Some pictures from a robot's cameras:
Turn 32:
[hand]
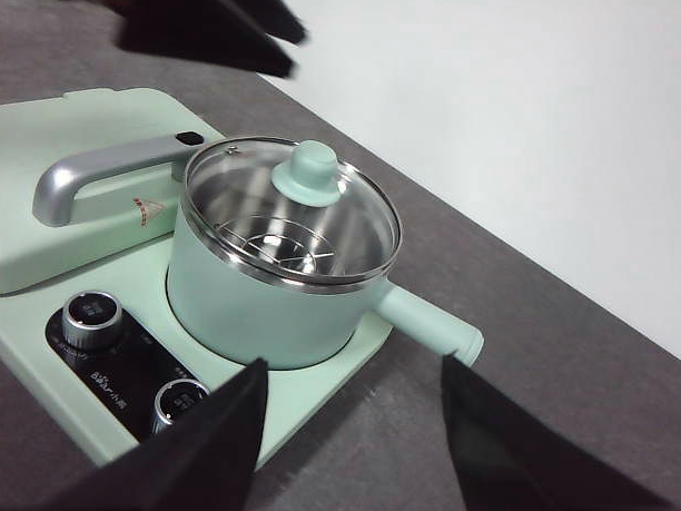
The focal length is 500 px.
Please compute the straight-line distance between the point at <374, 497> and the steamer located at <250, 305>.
174mm
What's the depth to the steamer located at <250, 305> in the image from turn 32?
311mm
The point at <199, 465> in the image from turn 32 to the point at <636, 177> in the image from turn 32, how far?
655mm
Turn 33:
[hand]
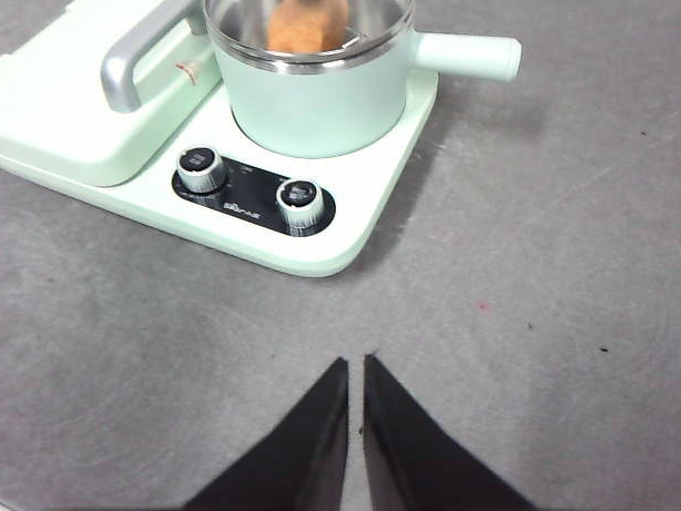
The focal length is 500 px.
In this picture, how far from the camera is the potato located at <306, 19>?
373mm
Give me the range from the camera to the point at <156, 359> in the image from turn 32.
326mm
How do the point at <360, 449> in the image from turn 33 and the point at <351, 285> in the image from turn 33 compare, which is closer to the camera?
the point at <360, 449> in the image from turn 33
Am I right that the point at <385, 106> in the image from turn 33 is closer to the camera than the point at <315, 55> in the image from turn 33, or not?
no
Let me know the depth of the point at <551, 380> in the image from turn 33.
351mm
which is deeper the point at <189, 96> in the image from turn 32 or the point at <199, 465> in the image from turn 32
the point at <189, 96> in the image from turn 32
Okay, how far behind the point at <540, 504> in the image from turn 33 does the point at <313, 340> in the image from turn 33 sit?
68mm
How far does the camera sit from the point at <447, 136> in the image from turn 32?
709mm
